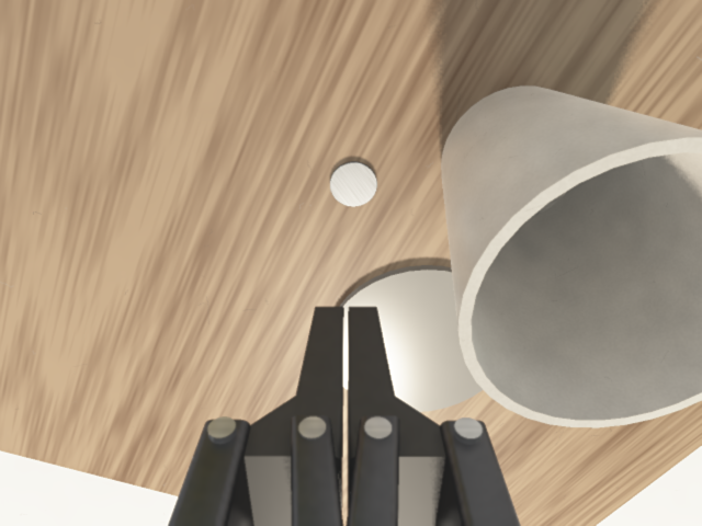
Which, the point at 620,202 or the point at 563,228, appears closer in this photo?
the point at 620,202

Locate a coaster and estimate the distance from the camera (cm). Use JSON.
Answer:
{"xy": [418, 335], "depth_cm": 24.5}

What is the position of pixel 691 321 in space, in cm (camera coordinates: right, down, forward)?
(9.8, 1.7, 14.3)

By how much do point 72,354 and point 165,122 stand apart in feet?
0.450

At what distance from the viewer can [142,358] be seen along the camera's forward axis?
0.837 ft

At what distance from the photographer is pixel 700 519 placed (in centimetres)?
34.4

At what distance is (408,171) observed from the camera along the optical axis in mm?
203

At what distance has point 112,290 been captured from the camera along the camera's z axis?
232 mm

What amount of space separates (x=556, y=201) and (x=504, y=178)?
3.90 inches

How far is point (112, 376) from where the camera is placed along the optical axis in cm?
26.1

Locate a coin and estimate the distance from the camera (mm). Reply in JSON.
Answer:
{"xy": [353, 183], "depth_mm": 203}

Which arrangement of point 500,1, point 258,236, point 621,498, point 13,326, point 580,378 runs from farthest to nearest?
1. point 621,498
2. point 13,326
3. point 258,236
4. point 500,1
5. point 580,378

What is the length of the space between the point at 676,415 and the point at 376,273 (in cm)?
20.1

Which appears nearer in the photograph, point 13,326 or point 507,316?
point 507,316

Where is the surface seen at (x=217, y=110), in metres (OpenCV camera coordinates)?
(-0.051, -0.058, 0.189)

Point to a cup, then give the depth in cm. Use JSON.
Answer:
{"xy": [580, 262], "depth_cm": 18.2}

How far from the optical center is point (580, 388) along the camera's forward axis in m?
0.146

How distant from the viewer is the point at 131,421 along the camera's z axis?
280 millimetres

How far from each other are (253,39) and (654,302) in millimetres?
159

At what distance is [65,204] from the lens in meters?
0.209
